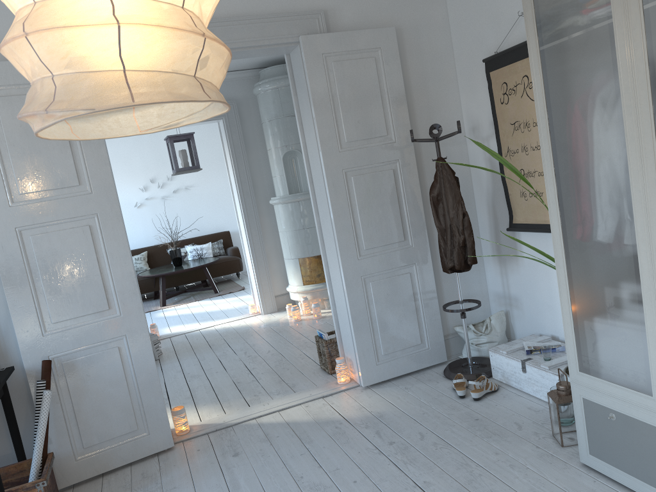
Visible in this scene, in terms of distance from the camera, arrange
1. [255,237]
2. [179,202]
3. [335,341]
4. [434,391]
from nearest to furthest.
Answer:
[434,391]
[335,341]
[255,237]
[179,202]

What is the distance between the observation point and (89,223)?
3.20 metres

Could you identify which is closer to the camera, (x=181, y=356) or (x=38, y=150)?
(x=38, y=150)

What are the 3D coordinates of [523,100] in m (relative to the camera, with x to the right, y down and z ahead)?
(1.17, -0.93, 3.41)

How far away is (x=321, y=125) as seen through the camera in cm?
363

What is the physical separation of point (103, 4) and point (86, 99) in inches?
5.1

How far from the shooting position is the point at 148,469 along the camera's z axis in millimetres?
3262

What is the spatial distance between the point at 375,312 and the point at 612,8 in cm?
238

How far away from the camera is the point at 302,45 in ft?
11.7

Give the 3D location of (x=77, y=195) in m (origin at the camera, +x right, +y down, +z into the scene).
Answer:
(-1.39, -0.34, 3.16)

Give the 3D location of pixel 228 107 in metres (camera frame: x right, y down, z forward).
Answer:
(-0.16, -0.24, 0.91)

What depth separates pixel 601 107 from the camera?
438cm

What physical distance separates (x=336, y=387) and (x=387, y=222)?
1.20 metres

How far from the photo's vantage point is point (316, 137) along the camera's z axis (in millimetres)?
3720

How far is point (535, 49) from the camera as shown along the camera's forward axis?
2.26 m

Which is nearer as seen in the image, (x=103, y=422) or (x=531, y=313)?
(x=103, y=422)

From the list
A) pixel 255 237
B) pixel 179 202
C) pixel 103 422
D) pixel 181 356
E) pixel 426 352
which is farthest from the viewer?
pixel 179 202

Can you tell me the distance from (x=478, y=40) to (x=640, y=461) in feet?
8.85

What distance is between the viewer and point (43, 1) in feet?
2.52

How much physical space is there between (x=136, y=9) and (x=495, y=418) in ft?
9.53

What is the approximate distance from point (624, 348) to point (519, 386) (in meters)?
1.27

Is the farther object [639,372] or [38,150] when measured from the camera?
[639,372]

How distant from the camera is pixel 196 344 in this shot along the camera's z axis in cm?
594
